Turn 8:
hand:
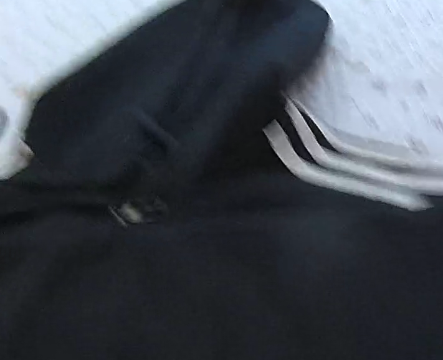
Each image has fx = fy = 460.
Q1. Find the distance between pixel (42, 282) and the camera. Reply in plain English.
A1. Its depth is about 258 mm.

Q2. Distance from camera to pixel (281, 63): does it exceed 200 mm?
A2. yep

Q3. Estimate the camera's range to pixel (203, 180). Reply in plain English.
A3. That's 308 mm.

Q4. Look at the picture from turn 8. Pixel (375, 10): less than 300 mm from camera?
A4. nope

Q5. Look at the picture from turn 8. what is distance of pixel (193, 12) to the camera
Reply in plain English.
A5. I'd estimate 474 mm.

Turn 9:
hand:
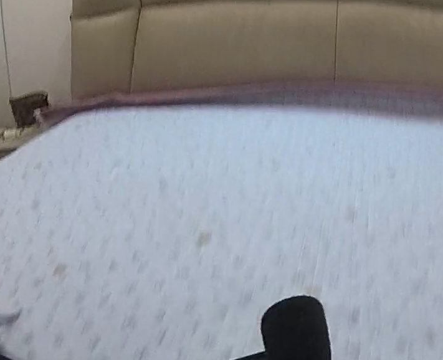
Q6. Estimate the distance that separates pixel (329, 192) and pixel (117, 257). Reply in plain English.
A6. Best guess: 392 mm.

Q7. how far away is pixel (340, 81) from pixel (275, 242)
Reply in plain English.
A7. About 885 mm, straight-line.

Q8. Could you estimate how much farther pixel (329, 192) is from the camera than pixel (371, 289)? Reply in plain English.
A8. Around 284 mm, I think.

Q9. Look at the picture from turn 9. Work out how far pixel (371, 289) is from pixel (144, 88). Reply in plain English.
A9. I'd say 1213 mm.

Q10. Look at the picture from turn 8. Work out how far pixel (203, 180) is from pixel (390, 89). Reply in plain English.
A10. About 202 mm, straight-line.

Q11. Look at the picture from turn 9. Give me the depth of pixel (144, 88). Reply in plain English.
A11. 1575 mm, roughly.

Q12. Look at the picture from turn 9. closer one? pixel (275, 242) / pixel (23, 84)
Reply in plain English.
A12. Closer: pixel (275, 242)

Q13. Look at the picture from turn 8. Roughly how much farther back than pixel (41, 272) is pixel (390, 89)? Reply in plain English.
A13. Something like 136 mm.

